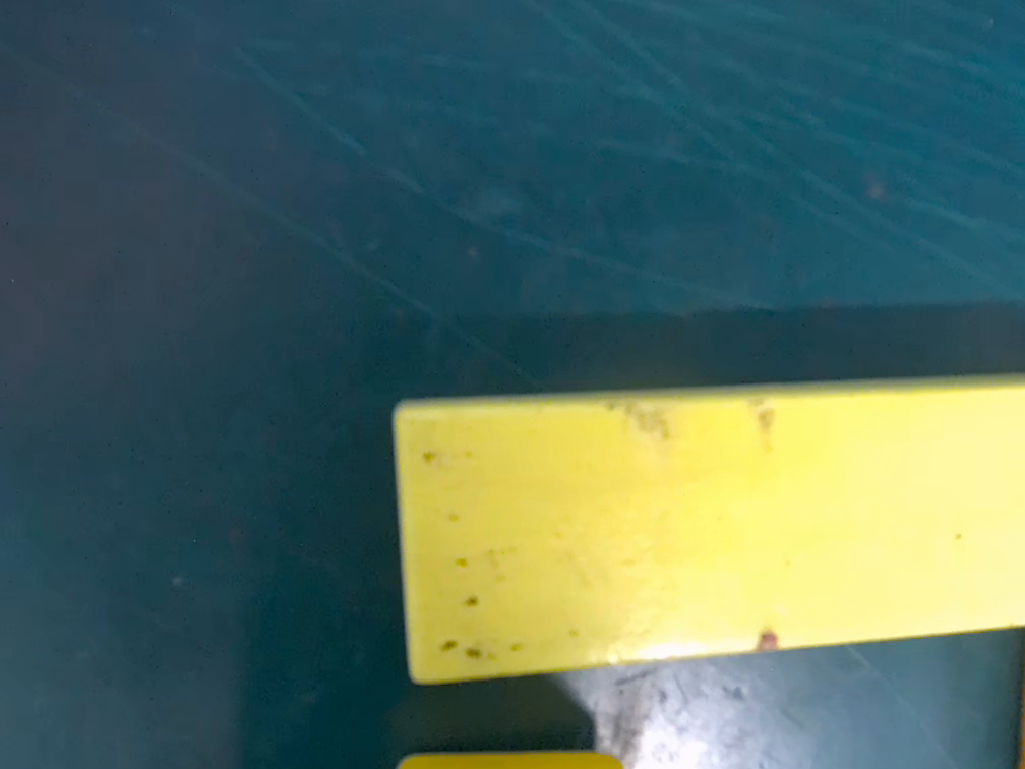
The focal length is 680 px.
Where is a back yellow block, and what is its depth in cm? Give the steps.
Position in the image: (666, 524)
Edge pixels: (764, 388), (775, 648)
Size in the image = sqrt((775 - 764)**2 + (648 - 388)**2) = 260 px
Physical size ~ 2.9 cm
Distance = focal length * physical size / size in the image = 680 * 2.9 / 260 = 7.6 cm
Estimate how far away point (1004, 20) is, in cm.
8.5
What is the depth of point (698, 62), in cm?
8.1
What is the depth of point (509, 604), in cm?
7.7
